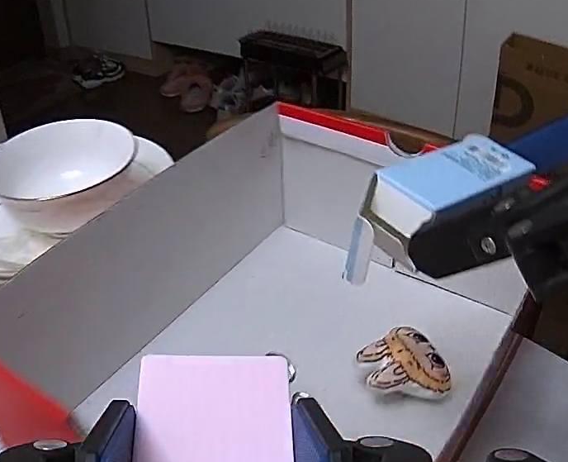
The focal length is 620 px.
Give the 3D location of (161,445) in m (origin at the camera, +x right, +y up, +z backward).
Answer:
(-0.030, -0.053, -0.144)

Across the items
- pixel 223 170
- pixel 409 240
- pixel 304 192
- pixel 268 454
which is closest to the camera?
pixel 268 454

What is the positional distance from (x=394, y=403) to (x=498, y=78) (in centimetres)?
150.3

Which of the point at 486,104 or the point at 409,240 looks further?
the point at 486,104

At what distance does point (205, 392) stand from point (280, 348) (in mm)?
239

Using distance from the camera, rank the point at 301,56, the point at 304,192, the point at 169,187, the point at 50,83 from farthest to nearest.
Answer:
the point at 50,83
the point at 301,56
the point at 304,192
the point at 169,187

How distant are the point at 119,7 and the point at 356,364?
2680 mm

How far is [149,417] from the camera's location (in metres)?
0.149

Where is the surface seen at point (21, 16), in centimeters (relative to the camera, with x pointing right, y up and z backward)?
(-132.4, 113.5, -286.5)

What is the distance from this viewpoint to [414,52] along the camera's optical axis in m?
1.949

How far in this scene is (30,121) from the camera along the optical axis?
2.447 meters

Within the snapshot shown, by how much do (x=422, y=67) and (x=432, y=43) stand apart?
0.307 feet

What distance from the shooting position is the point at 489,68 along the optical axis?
1.819m

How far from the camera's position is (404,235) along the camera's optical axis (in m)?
0.216

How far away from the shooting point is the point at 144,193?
0.349 m

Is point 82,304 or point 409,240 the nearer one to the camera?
point 409,240

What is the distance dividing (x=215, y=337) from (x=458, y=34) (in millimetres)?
1692

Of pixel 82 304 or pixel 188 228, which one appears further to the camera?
pixel 188 228

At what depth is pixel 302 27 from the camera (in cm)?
216.0

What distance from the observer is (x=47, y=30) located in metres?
3.000

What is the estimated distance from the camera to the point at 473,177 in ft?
0.746

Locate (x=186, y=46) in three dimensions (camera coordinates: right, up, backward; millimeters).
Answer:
(-402, 793, -2553)

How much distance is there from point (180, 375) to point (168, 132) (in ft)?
7.363
